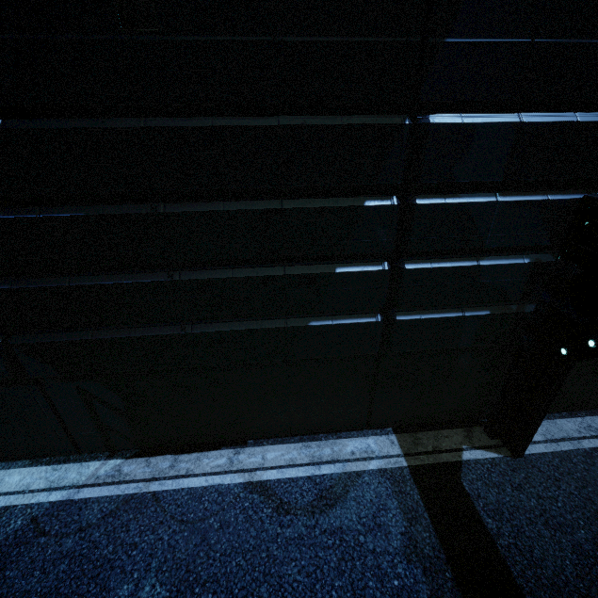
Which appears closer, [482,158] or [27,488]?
[482,158]

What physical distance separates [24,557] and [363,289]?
676 cm

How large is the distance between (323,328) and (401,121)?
304 cm

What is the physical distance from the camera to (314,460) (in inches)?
238

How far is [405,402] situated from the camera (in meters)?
6.31

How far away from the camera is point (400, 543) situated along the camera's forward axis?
15.8 feet

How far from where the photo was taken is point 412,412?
6491mm

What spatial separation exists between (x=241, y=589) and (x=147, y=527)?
1.88m

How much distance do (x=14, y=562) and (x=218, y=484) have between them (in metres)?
3.11

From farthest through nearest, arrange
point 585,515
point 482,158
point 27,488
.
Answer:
1. point 27,488
2. point 585,515
3. point 482,158

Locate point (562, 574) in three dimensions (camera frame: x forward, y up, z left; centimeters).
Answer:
(444, -408, -390)

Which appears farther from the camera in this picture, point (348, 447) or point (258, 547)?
point (348, 447)

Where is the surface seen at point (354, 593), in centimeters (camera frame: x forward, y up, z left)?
(430, -422, -80)

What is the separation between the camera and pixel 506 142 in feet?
12.5

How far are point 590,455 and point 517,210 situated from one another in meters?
5.51

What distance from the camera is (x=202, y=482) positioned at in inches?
224

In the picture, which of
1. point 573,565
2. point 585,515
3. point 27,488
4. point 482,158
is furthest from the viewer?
point 27,488

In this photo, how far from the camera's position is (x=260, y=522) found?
16.8ft

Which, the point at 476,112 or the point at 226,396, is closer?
the point at 476,112

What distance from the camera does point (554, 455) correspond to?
19.9ft

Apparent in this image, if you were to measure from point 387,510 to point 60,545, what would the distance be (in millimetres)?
5393

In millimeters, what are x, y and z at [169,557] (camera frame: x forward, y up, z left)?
(4709, -4033, 2009)

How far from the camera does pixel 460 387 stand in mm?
6239
